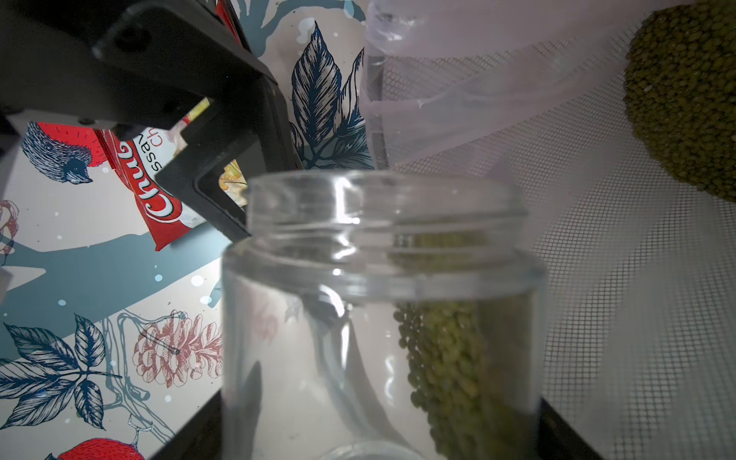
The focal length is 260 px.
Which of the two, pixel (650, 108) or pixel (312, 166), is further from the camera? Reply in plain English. Pixel (312, 166), it's more distant.
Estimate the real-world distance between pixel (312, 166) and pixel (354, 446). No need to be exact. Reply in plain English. Estimated: 405 millimeters.
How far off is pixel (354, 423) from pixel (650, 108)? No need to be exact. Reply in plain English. It comes to 310 millimeters.
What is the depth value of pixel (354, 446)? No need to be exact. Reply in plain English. The camera is 62 millimeters from pixel (354, 446).
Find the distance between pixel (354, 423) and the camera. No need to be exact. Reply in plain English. About 68 millimeters from the camera.
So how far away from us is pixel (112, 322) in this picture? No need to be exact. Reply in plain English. It's 394 millimeters away.
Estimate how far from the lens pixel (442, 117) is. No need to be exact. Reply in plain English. 160 millimeters from the camera.
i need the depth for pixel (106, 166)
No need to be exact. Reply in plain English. Roughly 383 millimeters.
